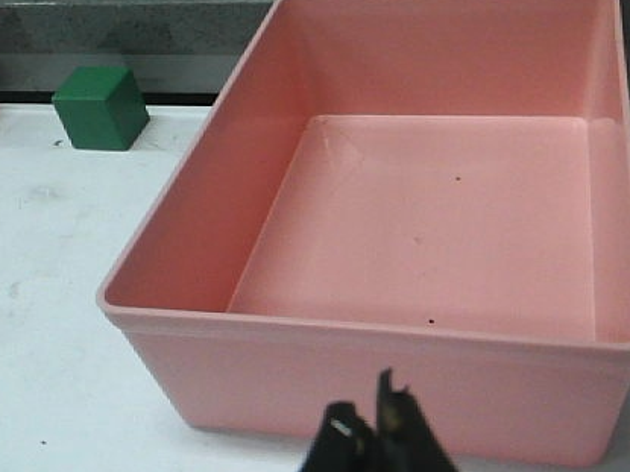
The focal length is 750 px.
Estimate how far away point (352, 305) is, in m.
0.454
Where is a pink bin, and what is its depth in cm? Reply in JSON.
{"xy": [403, 195], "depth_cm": 52.5}
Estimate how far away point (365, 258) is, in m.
0.482
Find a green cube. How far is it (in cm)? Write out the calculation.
Position in the image: (99, 103)
Edge pixels: (55, 108), (144, 108)
Span in the image = 144 - 55 = 89 px
Physical span ≈ 6.9 cm
Distance from the camera = focal length × physical span / span in the image = 750 × 6.9 / 89 = 58.1 cm
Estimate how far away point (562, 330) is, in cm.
42.3
